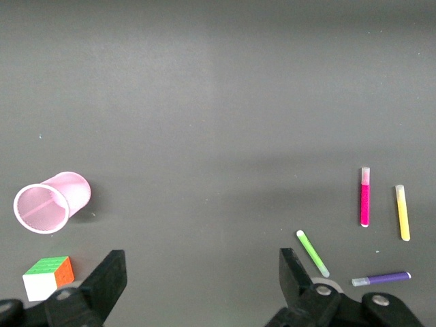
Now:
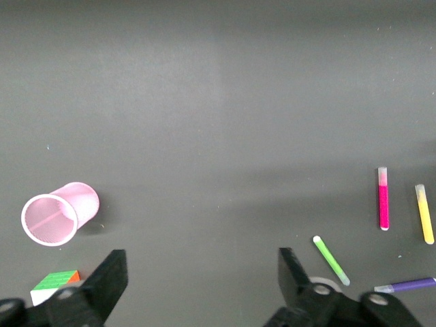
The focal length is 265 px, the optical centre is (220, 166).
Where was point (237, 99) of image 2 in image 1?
[228, 95]
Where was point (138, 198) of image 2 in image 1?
[129, 189]
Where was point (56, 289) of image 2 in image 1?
[47, 274]
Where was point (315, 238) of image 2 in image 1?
[298, 232]
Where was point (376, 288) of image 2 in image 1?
[353, 280]
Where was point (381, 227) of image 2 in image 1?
[362, 224]
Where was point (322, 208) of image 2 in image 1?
[306, 204]
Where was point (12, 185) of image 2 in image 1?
[4, 172]
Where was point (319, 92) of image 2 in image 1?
[309, 93]
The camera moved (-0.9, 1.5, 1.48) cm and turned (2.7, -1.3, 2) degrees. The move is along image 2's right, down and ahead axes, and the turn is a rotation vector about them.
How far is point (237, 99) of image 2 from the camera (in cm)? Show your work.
Same point in image 1: (228, 95)
Lens distortion: small
Corrected for the turn = (228, 95) rotated by (-2.7, 1.3, -2) degrees = (232, 108)
Disparity in y = 108 - 99 = 9 px, too small to triangulate
Depth by eye ≈ 49.2 cm
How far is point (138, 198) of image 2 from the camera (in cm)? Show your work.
Same point in image 1: (129, 189)
Lens distortion: small
Corrected for the turn = (129, 189) rotated by (-2.7, 1.3, -2) degrees = (136, 204)
Disparity in y = 204 - 198 = 6 px, too small to triangulate
Depth by eye ≈ 52.5 cm
